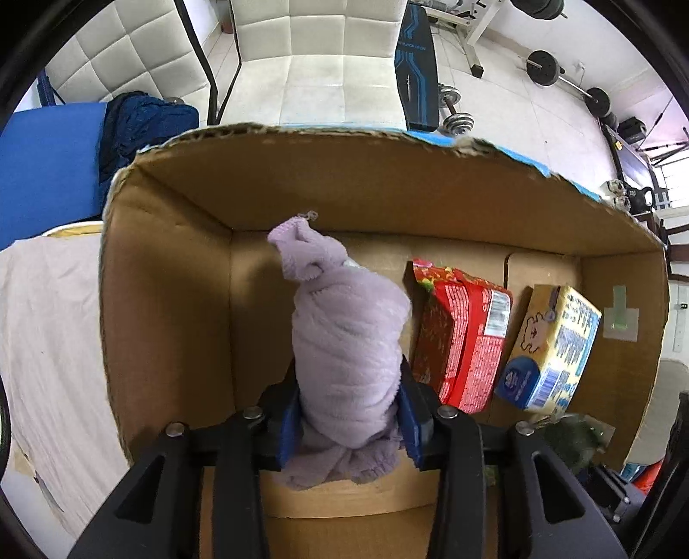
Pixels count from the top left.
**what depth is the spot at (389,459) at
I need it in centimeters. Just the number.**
9

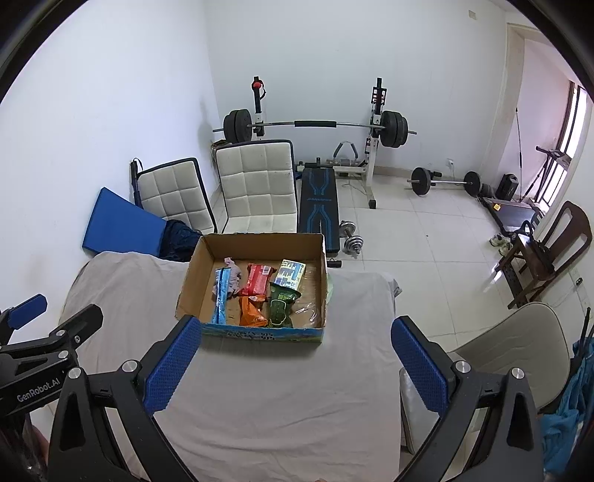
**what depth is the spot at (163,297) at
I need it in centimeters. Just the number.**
57

